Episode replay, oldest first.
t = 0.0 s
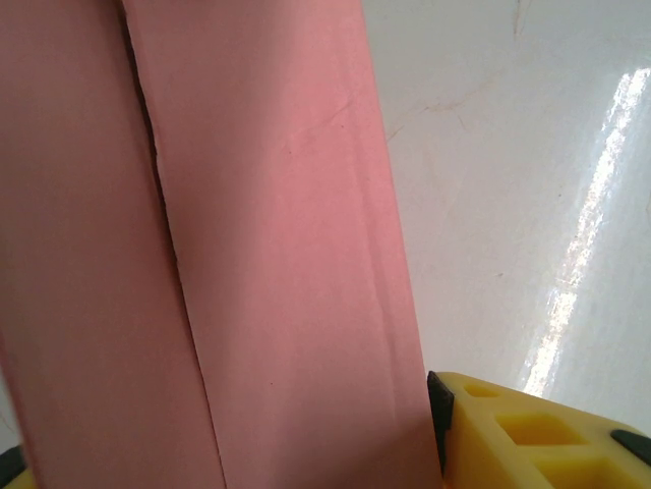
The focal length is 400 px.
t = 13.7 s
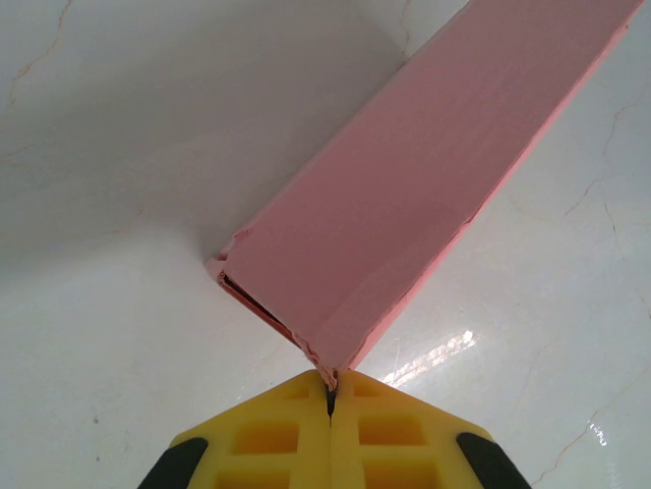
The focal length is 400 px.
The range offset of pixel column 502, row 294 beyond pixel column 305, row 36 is 0.037 metres.
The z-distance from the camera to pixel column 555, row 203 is 0.252 metres.
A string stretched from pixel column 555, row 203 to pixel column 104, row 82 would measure 0.259 metres.
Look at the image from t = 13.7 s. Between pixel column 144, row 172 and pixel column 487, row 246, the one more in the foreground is pixel column 144, row 172.
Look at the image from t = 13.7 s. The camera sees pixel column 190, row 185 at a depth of 0.184 metres.
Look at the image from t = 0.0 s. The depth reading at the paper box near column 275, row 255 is 0.065 metres.
